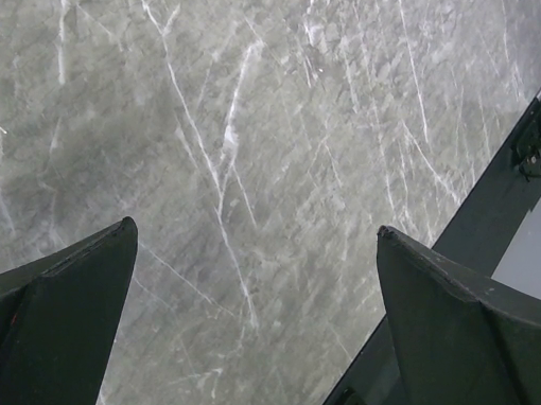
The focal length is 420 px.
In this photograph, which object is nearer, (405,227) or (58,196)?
(58,196)

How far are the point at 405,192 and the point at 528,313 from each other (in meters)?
0.411

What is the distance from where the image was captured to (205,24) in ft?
1.081

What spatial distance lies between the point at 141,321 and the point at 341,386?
0.734 feet

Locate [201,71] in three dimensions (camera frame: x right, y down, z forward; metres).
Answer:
(-0.056, -0.105, 0.329)

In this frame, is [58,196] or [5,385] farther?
[58,196]

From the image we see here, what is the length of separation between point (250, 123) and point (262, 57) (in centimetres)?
6.0

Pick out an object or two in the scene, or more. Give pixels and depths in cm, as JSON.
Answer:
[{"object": "black mounting rail", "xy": [486, 213], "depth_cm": 55.9}]

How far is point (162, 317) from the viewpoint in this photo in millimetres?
320

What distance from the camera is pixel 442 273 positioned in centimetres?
9.9

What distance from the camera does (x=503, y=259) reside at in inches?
23.02

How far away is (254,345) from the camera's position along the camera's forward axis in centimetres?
36.7

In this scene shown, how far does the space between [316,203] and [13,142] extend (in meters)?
0.253

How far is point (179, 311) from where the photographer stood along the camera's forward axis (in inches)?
12.91

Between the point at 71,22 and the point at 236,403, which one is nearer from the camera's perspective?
the point at 71,22

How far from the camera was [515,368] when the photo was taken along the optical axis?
0.215 ft

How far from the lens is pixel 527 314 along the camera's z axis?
0.074 metres

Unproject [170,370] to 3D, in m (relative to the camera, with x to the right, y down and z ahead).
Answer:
(-0.077, 0.130, 0.326)
